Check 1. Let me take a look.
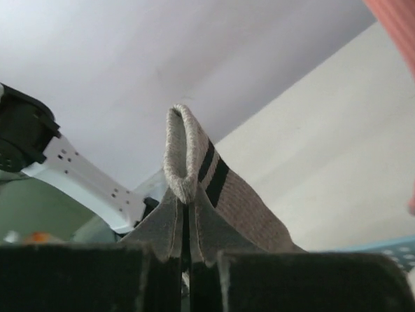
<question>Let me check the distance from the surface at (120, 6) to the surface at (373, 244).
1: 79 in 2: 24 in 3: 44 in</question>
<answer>2</answer>
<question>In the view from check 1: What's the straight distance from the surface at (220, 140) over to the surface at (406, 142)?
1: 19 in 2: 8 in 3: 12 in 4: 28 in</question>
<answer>1</answer>
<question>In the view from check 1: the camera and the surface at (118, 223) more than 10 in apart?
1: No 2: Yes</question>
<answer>2</answer>
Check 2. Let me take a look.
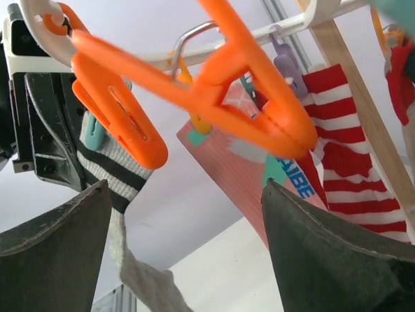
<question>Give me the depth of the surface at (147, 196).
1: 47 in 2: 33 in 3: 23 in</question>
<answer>2</answer>
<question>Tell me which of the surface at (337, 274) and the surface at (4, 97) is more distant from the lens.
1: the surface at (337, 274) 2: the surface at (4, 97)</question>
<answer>2</answer>
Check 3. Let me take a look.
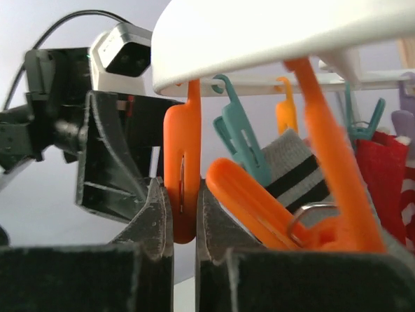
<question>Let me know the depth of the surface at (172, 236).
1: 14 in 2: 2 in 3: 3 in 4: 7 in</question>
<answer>3</answer>
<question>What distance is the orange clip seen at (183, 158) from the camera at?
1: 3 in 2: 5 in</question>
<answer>2</answer>
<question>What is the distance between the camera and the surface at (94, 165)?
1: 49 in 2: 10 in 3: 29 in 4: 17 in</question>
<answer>2</answer>
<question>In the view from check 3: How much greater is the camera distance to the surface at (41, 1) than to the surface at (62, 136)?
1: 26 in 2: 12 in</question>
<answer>2</answer>
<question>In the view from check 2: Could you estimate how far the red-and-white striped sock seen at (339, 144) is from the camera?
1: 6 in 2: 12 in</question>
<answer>2</answer>
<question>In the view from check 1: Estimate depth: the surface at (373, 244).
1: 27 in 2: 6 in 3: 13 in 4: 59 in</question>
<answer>3</answer>
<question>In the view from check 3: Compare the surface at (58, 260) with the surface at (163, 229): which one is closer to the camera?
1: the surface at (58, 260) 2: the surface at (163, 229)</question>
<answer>1</answer>
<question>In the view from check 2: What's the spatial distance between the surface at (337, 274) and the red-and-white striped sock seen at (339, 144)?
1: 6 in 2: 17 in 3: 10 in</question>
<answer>3</answer>
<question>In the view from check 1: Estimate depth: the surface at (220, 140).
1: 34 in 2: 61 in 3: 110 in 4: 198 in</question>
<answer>1</answer>
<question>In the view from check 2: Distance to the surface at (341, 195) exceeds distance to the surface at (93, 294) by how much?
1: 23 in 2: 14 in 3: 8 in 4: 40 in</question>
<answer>3</answer>
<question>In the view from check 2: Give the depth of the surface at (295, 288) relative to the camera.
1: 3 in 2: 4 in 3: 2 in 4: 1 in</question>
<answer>2</answer>
